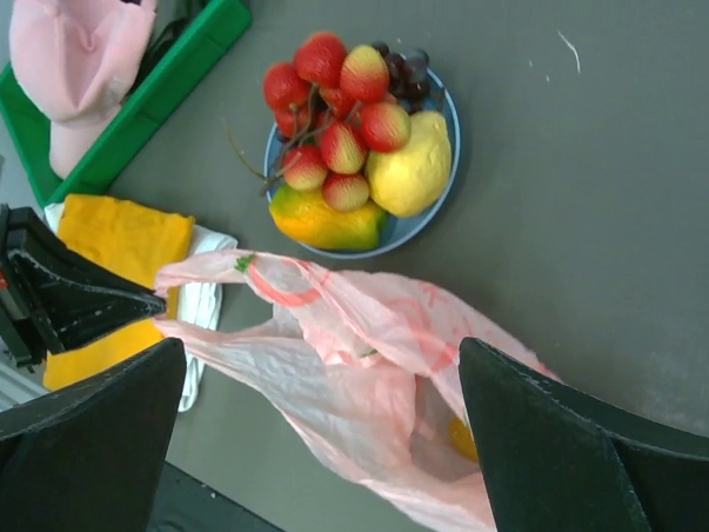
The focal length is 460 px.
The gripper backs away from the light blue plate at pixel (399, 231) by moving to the left.
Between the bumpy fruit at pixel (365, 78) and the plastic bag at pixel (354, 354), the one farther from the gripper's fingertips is the bumpy fruit.
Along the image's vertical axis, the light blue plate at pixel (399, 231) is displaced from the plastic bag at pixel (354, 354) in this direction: up.
